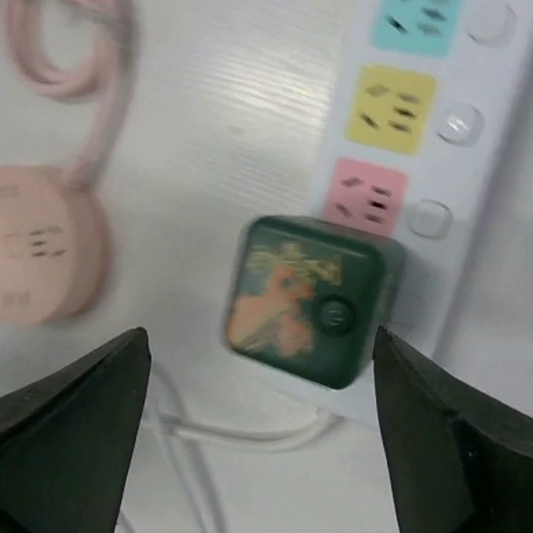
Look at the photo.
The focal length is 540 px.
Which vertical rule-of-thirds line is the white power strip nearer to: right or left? Right
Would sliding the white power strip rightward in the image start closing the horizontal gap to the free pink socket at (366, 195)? No
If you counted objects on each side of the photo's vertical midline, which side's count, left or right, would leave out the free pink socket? Left
